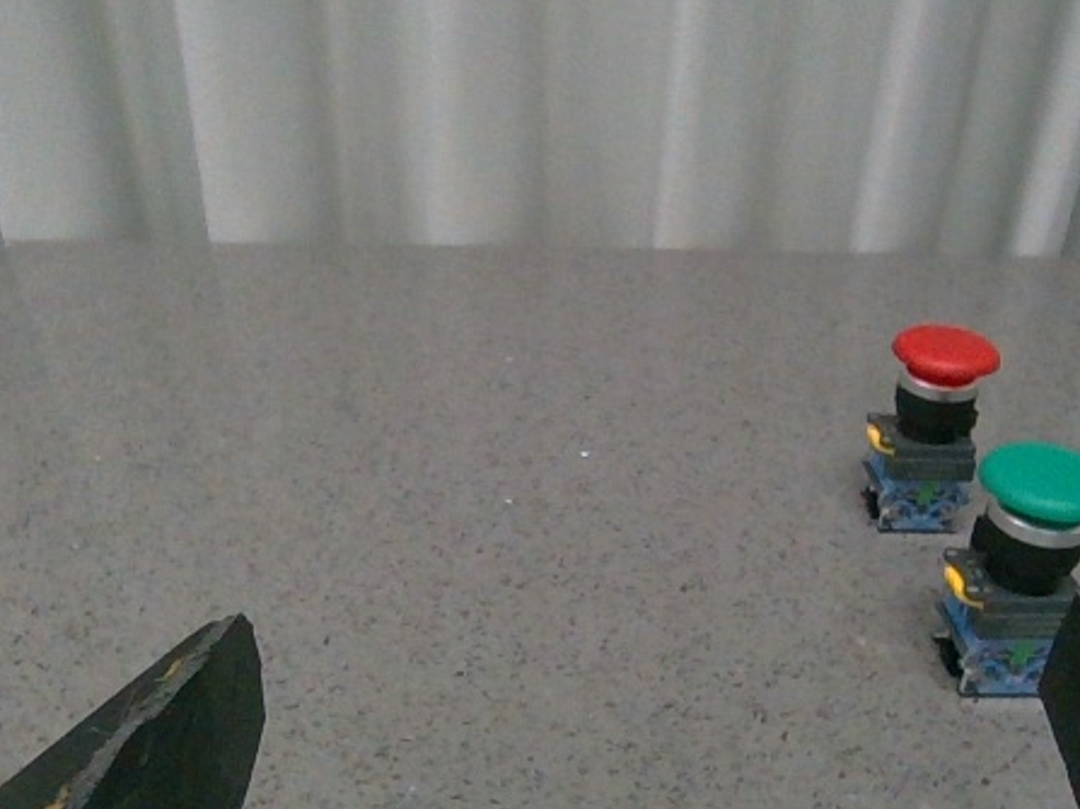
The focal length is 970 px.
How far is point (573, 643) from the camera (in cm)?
32.2
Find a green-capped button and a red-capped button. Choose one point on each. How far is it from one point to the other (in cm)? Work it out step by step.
Green-capped button: at (1047, 484), depth ~ 27.3 cm
Red-capped button: at (945, 356), depth ~ 34.9 cm
Difference across the image ~ 4.3 cm
Depth difference = 34.9 - 27.3 = 7.6 cm
Distance = sqrt(difference across the image**2 + depth difference**2) = sqrt(4.3**2 + 7.6**2) = 8.7 cm
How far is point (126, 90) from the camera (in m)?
0.659
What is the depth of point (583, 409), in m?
0.466
